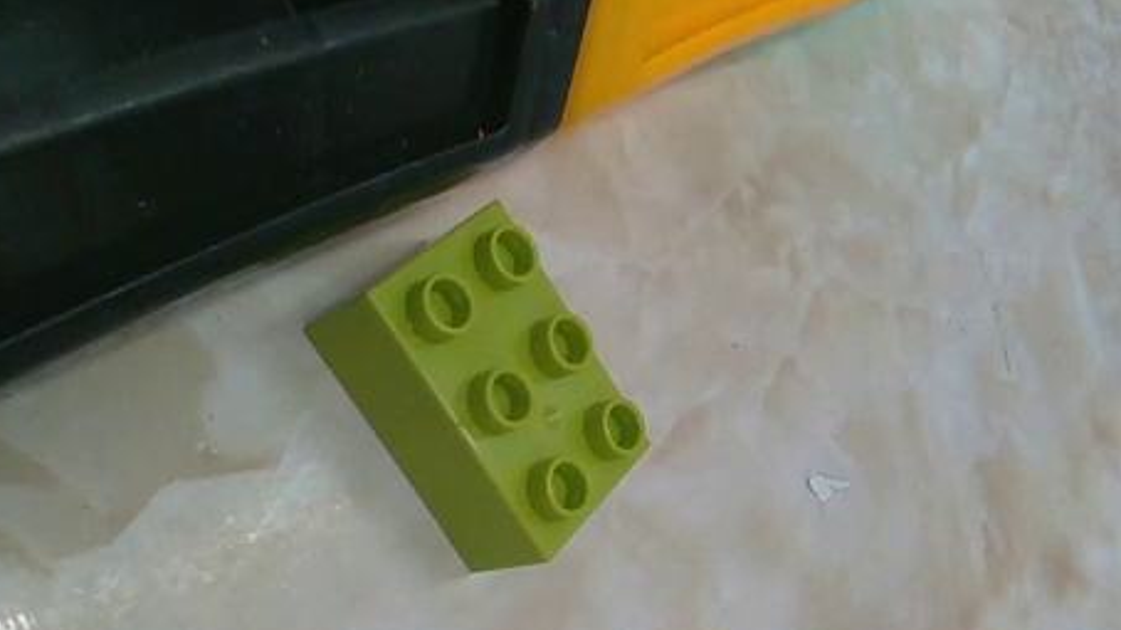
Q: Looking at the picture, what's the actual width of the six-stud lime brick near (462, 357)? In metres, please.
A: 0.036 meters
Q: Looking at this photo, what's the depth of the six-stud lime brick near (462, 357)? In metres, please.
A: 0.143 meters
